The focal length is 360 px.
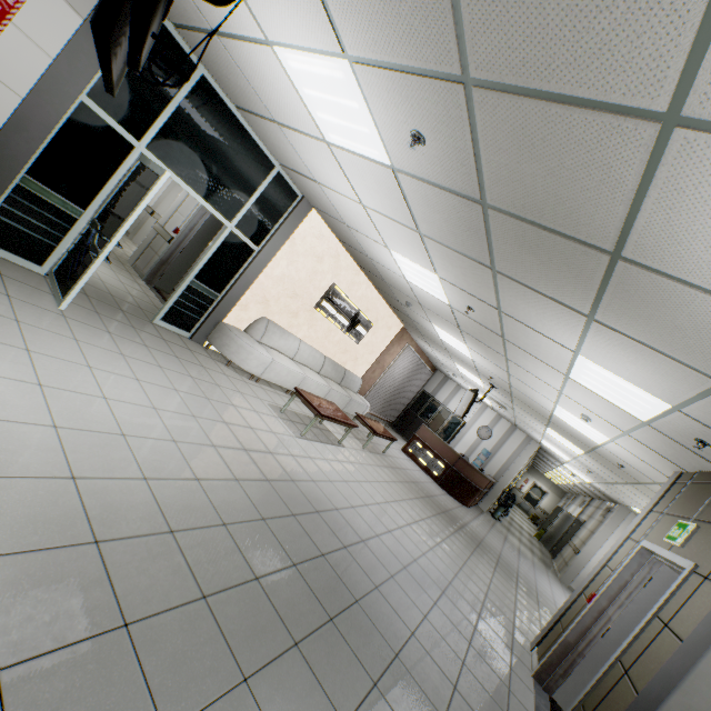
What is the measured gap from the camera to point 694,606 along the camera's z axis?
8.95 feet

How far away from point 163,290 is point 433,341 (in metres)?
6.97

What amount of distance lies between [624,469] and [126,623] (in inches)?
340

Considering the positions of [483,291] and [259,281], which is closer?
[483,291]

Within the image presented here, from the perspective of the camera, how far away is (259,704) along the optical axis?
187 cm

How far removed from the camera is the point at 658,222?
187 cm

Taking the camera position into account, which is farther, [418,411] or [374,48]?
[418,411]

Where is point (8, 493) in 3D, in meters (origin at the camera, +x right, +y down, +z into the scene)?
(-1.86, 0.74, 1.90)

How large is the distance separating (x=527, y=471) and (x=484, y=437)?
18151mm

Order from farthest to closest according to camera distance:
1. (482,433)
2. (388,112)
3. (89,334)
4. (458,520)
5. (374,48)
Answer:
(482,433)
(458,520)
(89,334)
(388,112)
(374,48)

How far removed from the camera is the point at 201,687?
1.75 metres

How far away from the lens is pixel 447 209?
3270 mm

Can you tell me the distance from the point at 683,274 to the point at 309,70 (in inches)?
120

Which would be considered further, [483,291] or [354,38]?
[483,291]

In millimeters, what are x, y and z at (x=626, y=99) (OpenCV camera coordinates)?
(1129, -1069, 1483)

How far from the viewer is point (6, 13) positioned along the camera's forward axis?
10.6 feet

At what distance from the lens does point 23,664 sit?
4.55 ft

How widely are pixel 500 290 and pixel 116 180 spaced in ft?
16.0

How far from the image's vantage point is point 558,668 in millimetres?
4266

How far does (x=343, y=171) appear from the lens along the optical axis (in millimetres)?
4211

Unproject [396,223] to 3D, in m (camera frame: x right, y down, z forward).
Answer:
(0.51, -1.64, 4.44)

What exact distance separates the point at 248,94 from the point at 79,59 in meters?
1.67

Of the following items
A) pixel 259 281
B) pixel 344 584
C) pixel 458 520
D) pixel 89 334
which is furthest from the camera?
pixel 458 520
